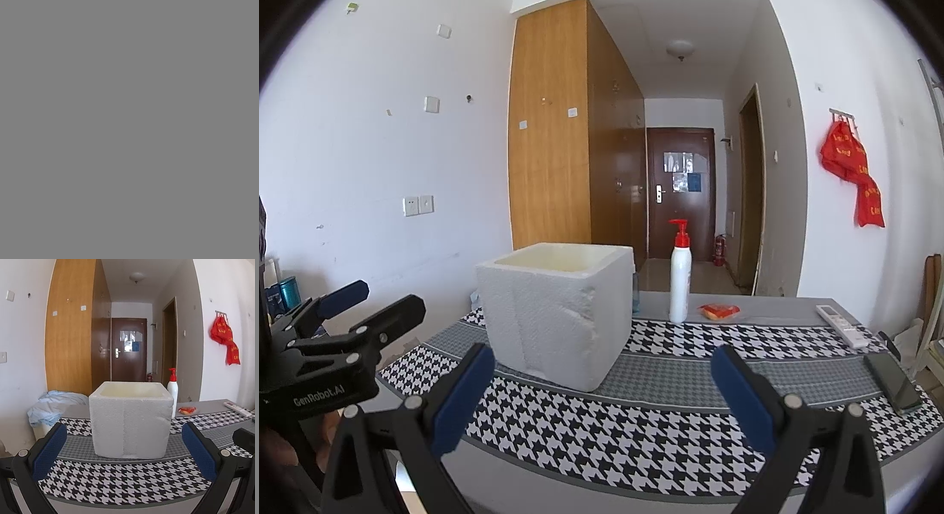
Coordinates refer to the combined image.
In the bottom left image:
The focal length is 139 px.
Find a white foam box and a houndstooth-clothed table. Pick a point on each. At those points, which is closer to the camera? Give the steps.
White foam box: pixel (130, 421), depth ≈ 28.4 cm
Houndstooth-clothed table: pixel (123, 476), depth ≈ 25.2 cm
Comparison: 25.2 < 28.4
Closer: houndstooth-clothed table
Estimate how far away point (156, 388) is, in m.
0.405
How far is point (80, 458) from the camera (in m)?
0.305
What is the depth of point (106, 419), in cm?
28.8
